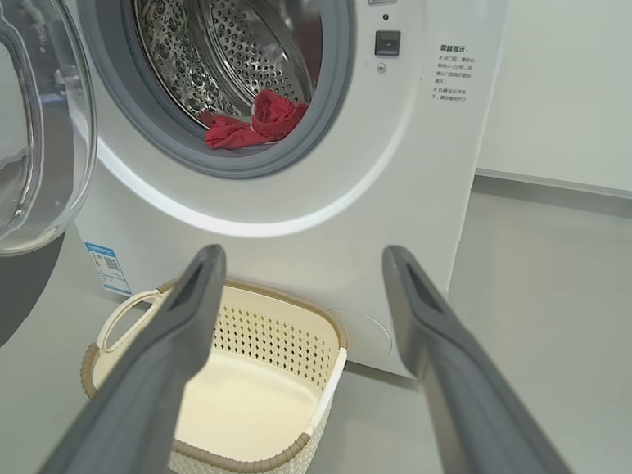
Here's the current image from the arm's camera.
[request] Tell me if the point at 68,345 is nearer to the camera than 0.4 m. Yes or no?
[reply] No
[request] Tell me if the basket at 255,402 is nearer to the camera than 0.2 m. Yes or no?
[reply] No
[request] Tell me if the point at 220,435 is nearer to the camera than 1 m. Yes or no?
[reply] Yes
[request] Tell me if the clothes at 255,124 is nearer to the camera than 0.39 m. Yes or no?
[reply] No
[request] Tell me if the point at 286,430 is nearer to the camera than 0.24 m. Yes or no?
[reply] No
[request] Tell me if the point at 51,306 is nearer to the camera than 1 m. Yes or no?
[reply] Yes
[request] the depth at the point at 213,234, in metres? Just the number.
[reply] 0.529
